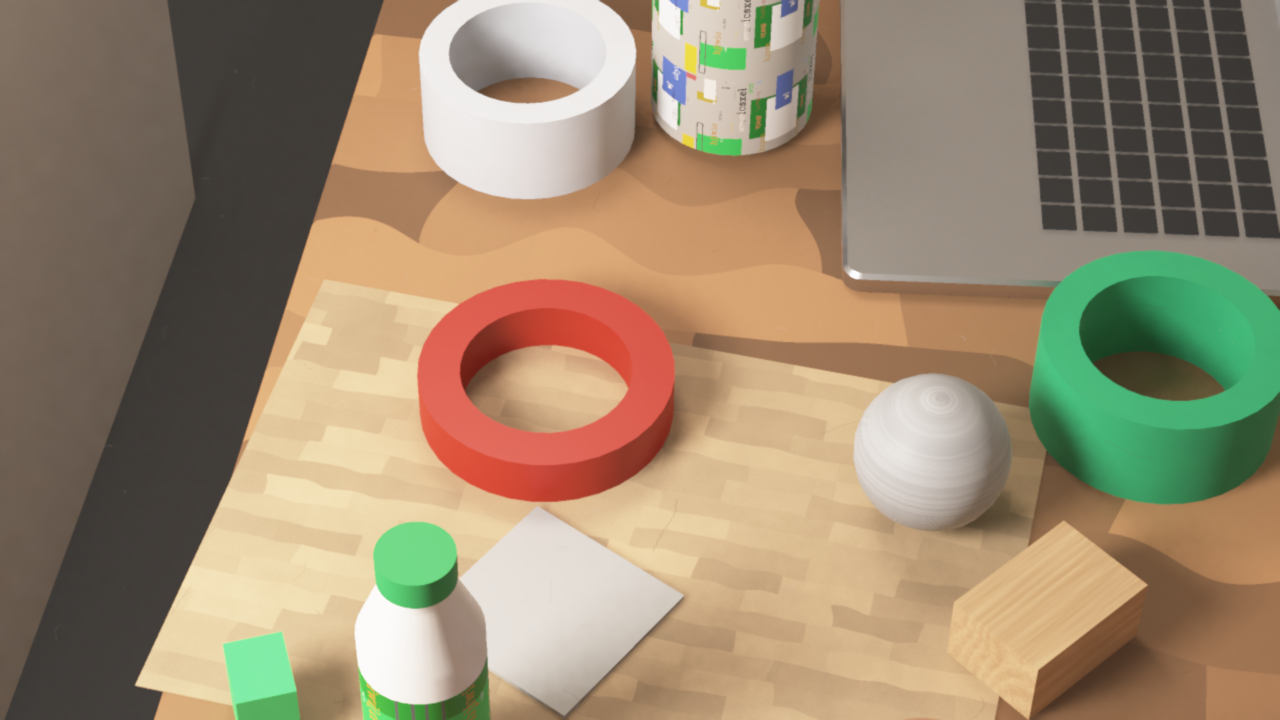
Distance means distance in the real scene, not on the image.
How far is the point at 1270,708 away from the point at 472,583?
33.1 cm

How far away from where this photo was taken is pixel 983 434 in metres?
1.14

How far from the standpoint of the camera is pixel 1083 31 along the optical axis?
1.40 meters

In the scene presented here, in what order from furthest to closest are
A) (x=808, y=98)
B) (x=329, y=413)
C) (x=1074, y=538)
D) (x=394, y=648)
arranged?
(x=808, y=98)
(x=329, y=413)
(x=1074, y=538)
(x=394, y=648)

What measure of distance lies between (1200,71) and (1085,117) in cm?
7.1

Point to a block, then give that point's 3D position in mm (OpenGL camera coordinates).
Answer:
(261, 678), at (-148, -124, -1078)

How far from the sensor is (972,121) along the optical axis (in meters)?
1.35

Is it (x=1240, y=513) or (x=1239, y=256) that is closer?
(x=1240, y=513)

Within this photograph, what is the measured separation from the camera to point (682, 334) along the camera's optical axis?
126.2 cm

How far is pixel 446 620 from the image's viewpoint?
994 millimetres

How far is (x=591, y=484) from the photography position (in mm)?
1187

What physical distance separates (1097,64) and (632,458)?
0.35 meters

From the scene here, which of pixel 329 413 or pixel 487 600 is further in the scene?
pixel 329 413

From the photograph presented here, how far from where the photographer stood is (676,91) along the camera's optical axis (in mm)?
1324

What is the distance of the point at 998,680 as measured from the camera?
1.11 metres

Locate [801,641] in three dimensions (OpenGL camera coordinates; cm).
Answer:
(6.7, -11.6, -113.8)

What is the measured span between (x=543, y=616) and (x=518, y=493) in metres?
0.07

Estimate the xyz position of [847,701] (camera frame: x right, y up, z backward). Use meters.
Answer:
(0.084, -0.138, -1.117)
